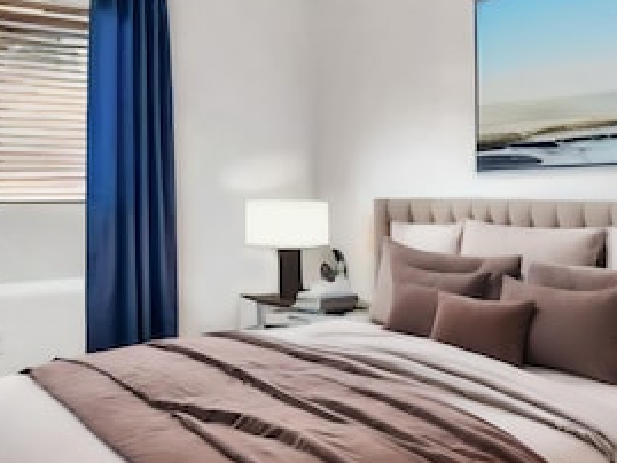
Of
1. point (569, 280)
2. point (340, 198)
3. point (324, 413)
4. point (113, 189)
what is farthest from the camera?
point (340, 198)

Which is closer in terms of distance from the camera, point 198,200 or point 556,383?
point 556,383

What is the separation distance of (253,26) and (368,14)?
2.46 ft

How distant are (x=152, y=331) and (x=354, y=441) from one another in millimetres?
2426

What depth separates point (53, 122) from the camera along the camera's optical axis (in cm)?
358

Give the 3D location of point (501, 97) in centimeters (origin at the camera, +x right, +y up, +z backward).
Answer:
(97, 70, -349)

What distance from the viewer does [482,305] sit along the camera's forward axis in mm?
2647

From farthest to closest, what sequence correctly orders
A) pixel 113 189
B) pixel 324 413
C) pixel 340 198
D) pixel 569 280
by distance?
pixel 340 198, pixel 113 189, pixel 569 280, pixel 324 413

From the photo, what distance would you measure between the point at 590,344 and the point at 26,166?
2812 mm

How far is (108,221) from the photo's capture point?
3.63 m

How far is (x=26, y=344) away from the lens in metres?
3.53

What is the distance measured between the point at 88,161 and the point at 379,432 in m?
2.50

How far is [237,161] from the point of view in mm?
4278

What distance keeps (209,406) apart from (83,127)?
233 cm

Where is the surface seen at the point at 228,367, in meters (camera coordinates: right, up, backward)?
(-0.27, -0.44, -2.23)

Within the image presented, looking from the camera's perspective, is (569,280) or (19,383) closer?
(19,383)

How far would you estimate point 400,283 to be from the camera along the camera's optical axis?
3.10 m

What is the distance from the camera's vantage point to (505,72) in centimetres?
346

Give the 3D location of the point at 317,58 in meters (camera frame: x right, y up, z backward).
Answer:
(0.05, 1.23, -4.63)

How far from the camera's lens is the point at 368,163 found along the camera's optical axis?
426cm

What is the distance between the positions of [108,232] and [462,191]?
195cm

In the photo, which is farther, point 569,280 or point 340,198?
point 340,198

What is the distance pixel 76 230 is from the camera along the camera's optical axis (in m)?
3.68
